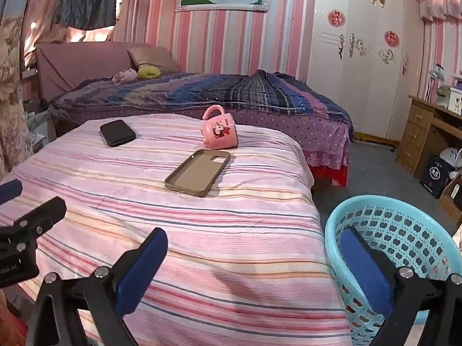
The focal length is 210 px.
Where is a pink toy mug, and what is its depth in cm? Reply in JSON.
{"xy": [218, 132], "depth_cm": 43.9}
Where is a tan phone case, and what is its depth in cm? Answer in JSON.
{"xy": [196, 175], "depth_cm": 35.9}
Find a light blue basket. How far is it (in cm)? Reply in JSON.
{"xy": [392, 226], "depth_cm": 32.9}
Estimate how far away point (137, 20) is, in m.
2.13
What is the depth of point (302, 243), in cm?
23.8
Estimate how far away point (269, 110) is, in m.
0.99
